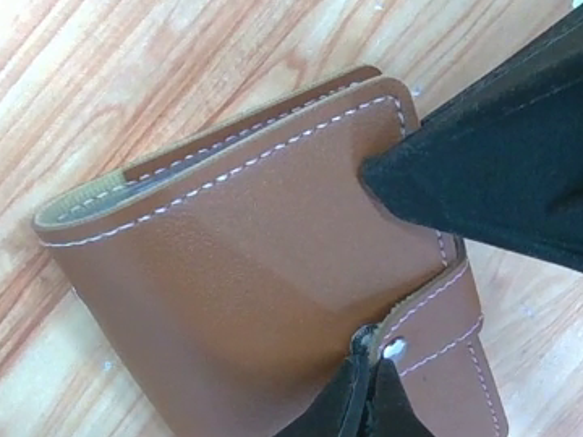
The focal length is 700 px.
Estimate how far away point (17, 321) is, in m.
0.138
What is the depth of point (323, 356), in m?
0.149
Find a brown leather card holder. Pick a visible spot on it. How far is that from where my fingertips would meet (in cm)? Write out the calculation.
Where the fingertips would meet: at (367, 372), depth ≈ 14.9 cm
Brown leather card holder: at (232, 253), depth ≈ 13.1 cm
Forward = object depth - fingertip depth = 13.1 - 14.9 = -1.8 cm
Right of the fingertips ≈ -2.5 cm
Down from the fingertips ≈ -2.5 cm
Straight-line distance = sqrt(forward^2 + right^2 + down^2) = sqrt((-1.8)^2 + (-2.5)^2 + (-2.5)^2) = 4.0 cm
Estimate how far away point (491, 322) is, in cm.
20.1
